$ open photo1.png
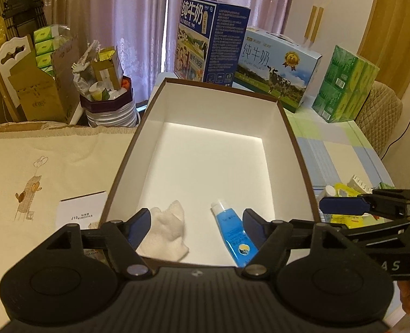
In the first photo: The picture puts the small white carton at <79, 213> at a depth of 35.9 cm.
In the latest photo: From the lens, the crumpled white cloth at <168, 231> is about 24.8 cm away.
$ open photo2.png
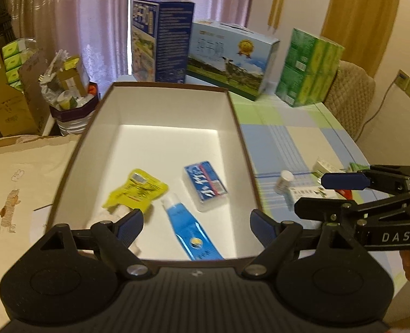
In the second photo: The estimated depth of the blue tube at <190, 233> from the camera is 29.9 cm.
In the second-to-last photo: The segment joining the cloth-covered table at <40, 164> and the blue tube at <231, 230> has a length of 80.6 cm.
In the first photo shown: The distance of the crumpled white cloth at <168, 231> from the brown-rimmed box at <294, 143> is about 23.8 cm.
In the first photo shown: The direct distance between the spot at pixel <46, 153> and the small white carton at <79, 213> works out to 55.1 cm.
